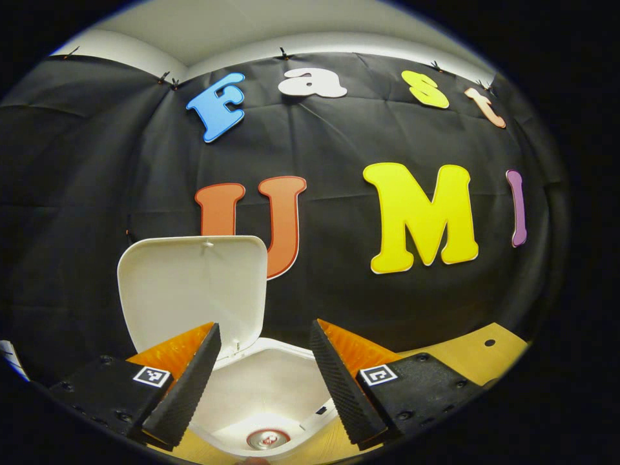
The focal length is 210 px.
**Question:** What's the difference between how far the point at (408, 261) is and how far the lid at pixel (194, 291) is from the camera?
**Answer:** 294 mm

**Question:** How far from the camera would you say the point at (322, 101) is?
**Answer:** 521 mm

**Question:** What's the distance to the point at (322, 358) from the camera position?
**Answer:** 105 mm

**Question:** Depth estimate for the point at (337, 365), please.
**Answer:** 82 mm

**Question:** need distance the point at (398, 241) to the lid at pixel (194, 291)
**Answer:** 444 mm

**Question:** The point at (431, 286) is how far from the camera?
**Answer:** 455 mm

**Question:** What's the camera depth reading for the point at (132, 272)?
**Answer:** 110 mm

**Question:** Checking: how far is the point at (398, 241) from my camera right now?
**Answer:** 467 mm

